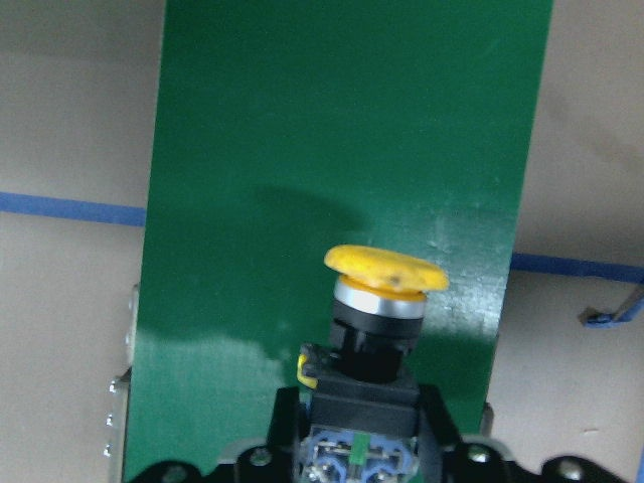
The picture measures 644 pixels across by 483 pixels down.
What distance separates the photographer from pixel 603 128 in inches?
10.63

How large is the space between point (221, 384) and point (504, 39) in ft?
0.591

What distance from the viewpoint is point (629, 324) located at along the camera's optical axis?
28.8 cm

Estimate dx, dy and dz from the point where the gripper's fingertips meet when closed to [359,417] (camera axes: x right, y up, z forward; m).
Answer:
(-0.002, 0.006, -0.021)

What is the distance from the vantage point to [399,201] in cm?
18.9

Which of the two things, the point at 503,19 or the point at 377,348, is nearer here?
the point at 377,348

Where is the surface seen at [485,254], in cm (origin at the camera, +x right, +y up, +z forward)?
(6.6, -0.5, 19.4)

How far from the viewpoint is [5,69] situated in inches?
9.09

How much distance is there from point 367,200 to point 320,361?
7.0cm

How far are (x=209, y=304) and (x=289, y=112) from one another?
82 mm

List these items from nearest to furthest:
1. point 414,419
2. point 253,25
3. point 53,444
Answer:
point 414,419 → point 253,25 → point 53,444

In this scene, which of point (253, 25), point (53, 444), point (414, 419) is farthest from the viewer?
point (53, 444)

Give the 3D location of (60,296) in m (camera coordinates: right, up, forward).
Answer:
(-0.142, -0.030, 0.248)

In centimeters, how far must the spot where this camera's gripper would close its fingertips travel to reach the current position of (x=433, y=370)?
5.3

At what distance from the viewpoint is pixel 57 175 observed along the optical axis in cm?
24.0

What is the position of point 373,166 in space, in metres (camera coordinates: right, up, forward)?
(0.019, 0.030, 0.187)

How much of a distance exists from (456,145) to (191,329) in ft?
0.427

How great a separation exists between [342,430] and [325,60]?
133mm

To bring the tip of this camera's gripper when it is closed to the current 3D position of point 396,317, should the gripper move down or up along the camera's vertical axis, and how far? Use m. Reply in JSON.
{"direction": "up", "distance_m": 0.036}

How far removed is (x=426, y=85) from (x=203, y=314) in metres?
0.127

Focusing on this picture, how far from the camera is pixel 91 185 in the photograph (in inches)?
9.54

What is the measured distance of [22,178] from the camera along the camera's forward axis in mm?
238

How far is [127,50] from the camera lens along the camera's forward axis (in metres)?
0.236

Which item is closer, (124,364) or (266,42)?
(266,42)

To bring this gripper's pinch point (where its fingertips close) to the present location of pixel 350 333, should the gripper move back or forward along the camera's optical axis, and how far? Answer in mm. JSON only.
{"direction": "back", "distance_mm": 18}

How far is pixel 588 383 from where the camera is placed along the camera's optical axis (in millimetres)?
290

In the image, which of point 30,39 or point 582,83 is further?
point 582,83
